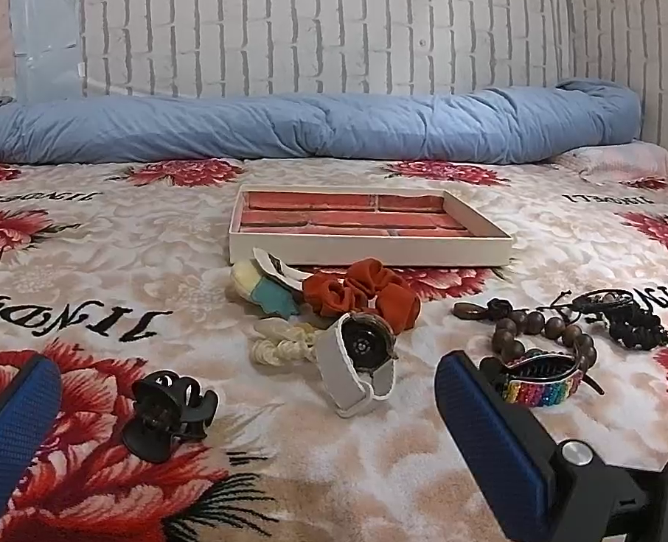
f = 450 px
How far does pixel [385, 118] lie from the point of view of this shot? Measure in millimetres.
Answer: ~1113 mm
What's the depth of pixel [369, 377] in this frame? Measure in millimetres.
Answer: ~320 mm
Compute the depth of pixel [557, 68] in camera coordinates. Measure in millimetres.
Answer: ~1521 mm
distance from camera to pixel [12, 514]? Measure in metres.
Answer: ~0.152 m
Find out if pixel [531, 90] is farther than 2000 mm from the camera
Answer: no
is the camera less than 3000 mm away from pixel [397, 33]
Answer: yes
